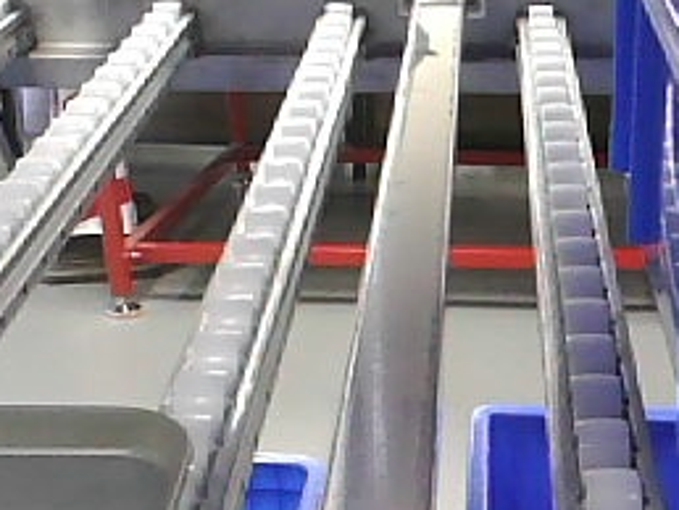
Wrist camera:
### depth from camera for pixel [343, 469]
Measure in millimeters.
494mm

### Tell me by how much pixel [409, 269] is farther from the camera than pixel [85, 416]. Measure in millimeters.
142mm

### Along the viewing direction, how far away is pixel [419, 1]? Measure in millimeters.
1102mm

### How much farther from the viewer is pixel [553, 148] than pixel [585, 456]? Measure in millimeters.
354mm

